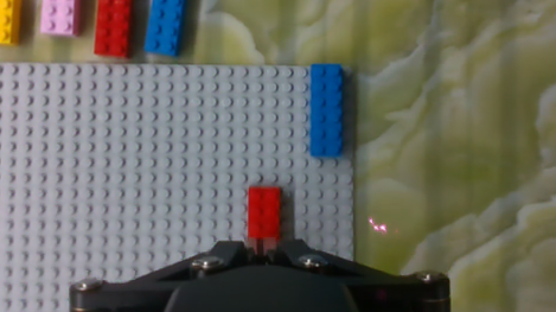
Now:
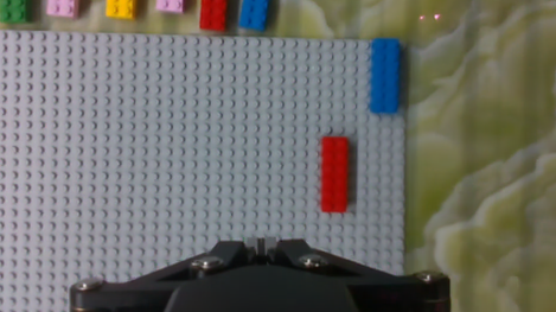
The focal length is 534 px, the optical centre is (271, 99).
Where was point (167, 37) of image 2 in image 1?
[56, 66]
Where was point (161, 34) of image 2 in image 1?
[49, 63]
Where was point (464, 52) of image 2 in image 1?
[424, 79]
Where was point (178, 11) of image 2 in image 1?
[68, 34]
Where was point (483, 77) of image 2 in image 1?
[448, 110]
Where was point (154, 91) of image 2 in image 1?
[40, 133]
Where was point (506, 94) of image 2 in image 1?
[478, 130]
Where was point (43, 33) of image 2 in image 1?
out of view
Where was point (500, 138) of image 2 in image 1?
[472, 184]
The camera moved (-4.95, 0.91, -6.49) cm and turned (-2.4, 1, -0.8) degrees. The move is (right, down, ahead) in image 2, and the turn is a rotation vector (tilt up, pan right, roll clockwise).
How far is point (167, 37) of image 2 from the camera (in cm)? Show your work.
In image 1: (56, 66)
Lens distortion: small
Corrected for the turn = (56, 66) rotated by (2.4, -1, 0.8) degrees = (45, 40)
Disparity in x = 45 - 167 = -122 px
Pixels from centre = 45 - 271 = -226 px
Depth = (focal length * move right - pixels from centre * move ahead) / disparity = (534 * (-4.95) - (-226) * (-6.49)) / (-122) = (-2643.3 - 1466.74) / (-122) = -4110.04 / (-122) = 33.7 cm
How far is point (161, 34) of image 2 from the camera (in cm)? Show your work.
In image 1: (49, 63)
Lens distortion: small
Corrected for the turn = (49, 63) rotated by (2.4, -1, 0.8) degrees = (38, 37)
Disparity in x = 38 - 161 = -123 px
Pixels from centre = 38 - 271 = -233 px
Depth = (focal length * move right - pixels from centre * move ahead) / disparity = (534 * (-4.95) - (-233) * (-6.49)) / (-123) = (-2643.3 - 1512.17) / (-123) = -4155.47 / (-123) = 33.8 cm
